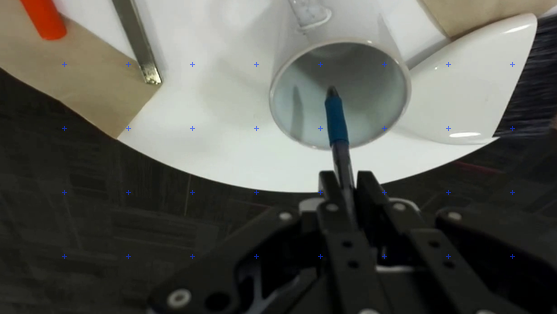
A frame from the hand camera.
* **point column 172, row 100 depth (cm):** 37.1
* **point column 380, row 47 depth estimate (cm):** 18.2
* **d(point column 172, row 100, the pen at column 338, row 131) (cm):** 24.2
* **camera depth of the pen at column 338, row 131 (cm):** 18.8
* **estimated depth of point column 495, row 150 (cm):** 151.3
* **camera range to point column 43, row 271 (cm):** 255.7
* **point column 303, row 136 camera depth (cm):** 23.6
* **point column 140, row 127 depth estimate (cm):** 40.2
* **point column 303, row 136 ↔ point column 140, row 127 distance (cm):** 24.9
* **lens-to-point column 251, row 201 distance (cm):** 180.8
